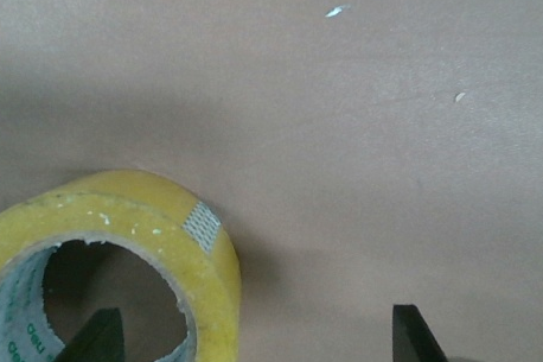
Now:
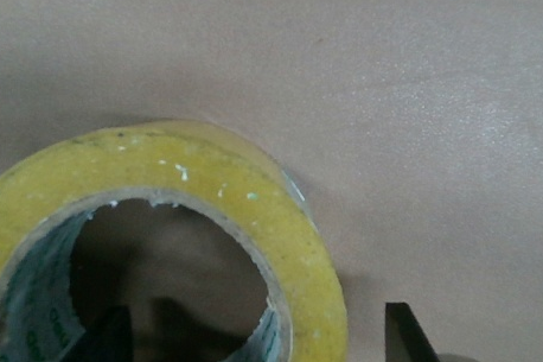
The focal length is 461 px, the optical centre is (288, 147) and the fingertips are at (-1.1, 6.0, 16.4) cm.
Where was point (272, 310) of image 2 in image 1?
[182, 312]
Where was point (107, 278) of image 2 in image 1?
[73, 295]
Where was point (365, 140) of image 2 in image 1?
[265, 173]
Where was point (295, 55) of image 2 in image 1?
[203, 112]
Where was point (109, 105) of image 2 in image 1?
[62, 162]
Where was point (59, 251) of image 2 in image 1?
[31, 279]
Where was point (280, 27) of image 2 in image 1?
[188, 92]
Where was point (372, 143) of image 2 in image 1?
[271, 174]
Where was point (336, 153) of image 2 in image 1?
[243, 185]
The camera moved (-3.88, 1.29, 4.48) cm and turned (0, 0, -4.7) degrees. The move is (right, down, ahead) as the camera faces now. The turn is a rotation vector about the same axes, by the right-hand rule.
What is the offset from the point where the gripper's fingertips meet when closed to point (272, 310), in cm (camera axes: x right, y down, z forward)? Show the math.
In image 1: (182, 312)
Lens distortion: small
With the camera's turn undone = (182, 312) rotated by (0, 0, 4.7) degrees = (169, 303)
Parallax in x = 169 − 272 = -103 px
Pixels from centre = 169 − 288 = -119 px
Depth = (focal length × move right − pixels from centre × move ahead) / parallax = (461 × (-3.88) − (-119) × 4.48) / (-103) = (-1788.68 − (-533.12)) / (-103) = -1255.56 / (-103) = 12.2 cm
Right of the camera = (x − centre x) × depth / focal length = (272 − 288) × 12.2 / 461 = -0.4 cm
Down from the camera = (y − centre y) × depth / focal length = (310 − 147) × 12.2 / 461 = 4.3 cm
From the fingertips = (right, down, depth) − fingertips = (-0.4, 4.3, 12.2) − (-1.1, 6.0, 16.4) = (0.7, -1.7, -4.2) cm
Would closing now pinch that exact spot? no
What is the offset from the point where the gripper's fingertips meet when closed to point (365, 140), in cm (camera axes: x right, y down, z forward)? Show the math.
In image 1: (265, 173)
Lens distortion: small
With the camera's turn undone = (265, 173) rotated by (0, 0, 4.7) degrees = (263, 171)
Parallax in x = 263 − 365 = -102 px
Pixels from centre = 263 − 288 = -25 px
Depth = (focal length × move right − pixels from centre × move ahead) / parallax = (461 × (-3.88) − (-25) × 4.48) / (-102) = (-1788.68 − (-112)) / (-102) = -1676.68 / (-102) = 16.4 cm
Right of the camera = (x − centre x) × depth / focal length = (365 − 288) × 16.4 / 461 = 2.7 cm
Down from the camera = (y − centre y) × depth / focal length = (140 − 147) × 16.4 / 461 = -0.2 cm
From the fingertips = (right, down, depth) − fingertips = (2.7, -0.2, 16.4) − (-1.1, 6.0, 16.4) = (3.8, -6.2, 0.0) cm
Would closing now pinch that exact spot? no
